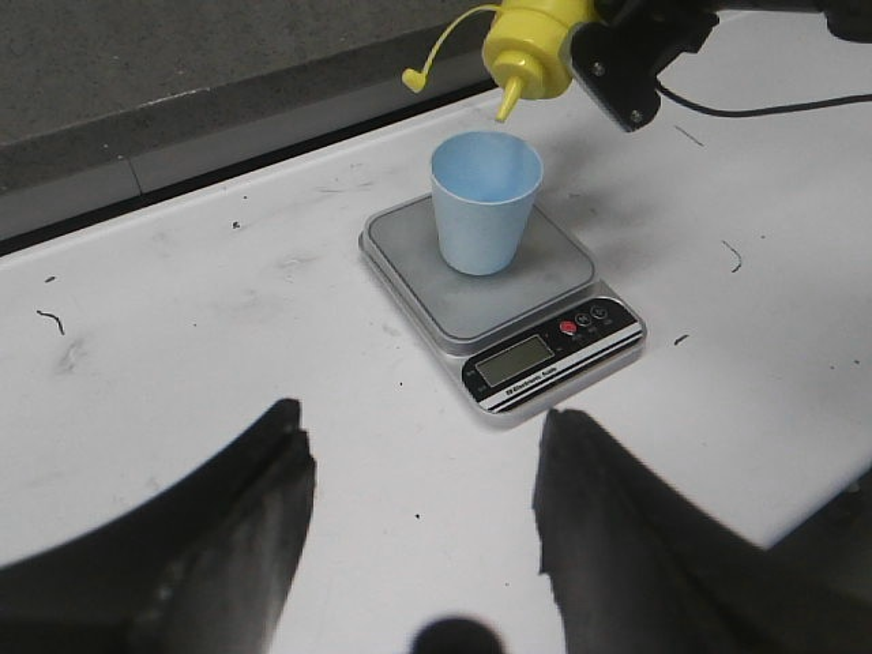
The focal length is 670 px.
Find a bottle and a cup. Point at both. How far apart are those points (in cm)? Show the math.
Bottle: pixel (527, 33), depth ≈ 40.4 cm
Cup: pixel (485, 173), depth ≈ 48.4 cm
Gap in the image plane ≈ 7.2 cm
Depth gap = 48.4 − 40.4 = 8.0 cm
Total distance = √(gap in the image plane² + depth gap²) = √(7.2² + 8.0²) = 10.8 cm
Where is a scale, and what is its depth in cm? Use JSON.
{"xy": [525, 334], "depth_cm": 47.7}
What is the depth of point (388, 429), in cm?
45.0
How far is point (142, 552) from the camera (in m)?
0.069
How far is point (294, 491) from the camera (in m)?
0.108
